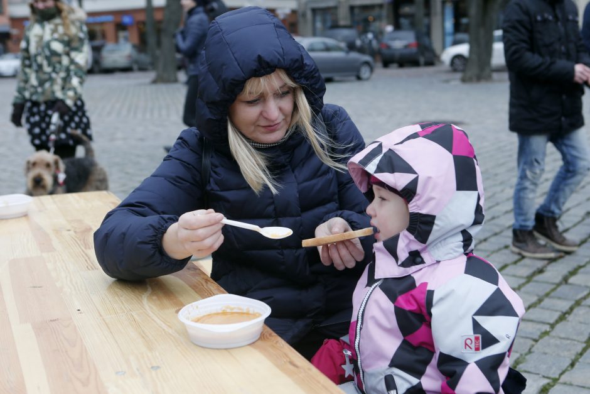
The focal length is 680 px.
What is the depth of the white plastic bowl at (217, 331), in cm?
151.6
